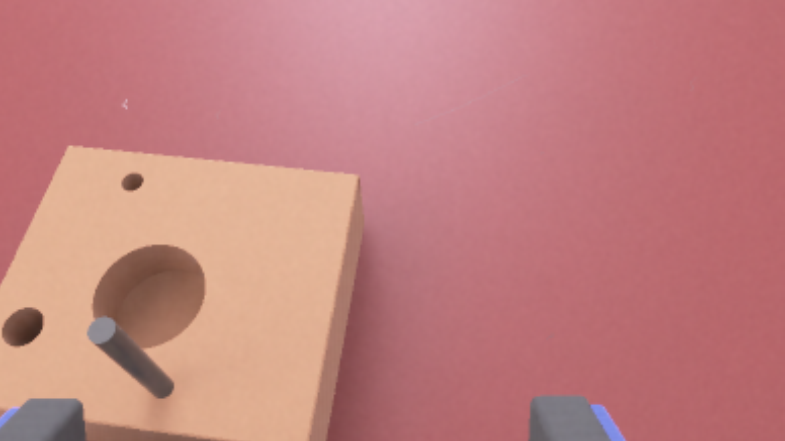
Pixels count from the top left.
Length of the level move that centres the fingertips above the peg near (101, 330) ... 5.3 cm
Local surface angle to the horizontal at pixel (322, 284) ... 0 degrees
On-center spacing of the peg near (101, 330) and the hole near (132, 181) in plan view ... 6.4 cm
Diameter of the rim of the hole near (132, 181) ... 0.7 cm
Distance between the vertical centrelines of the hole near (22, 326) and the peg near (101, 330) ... 4.3 cm
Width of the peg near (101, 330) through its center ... 0.6 cm
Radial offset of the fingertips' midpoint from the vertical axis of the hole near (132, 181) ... 11.0 cm
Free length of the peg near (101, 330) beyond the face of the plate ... 4.0 cm
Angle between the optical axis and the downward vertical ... 30 degrees
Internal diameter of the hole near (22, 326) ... 1.1 cm
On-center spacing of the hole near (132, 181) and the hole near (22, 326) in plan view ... 4.9 cm
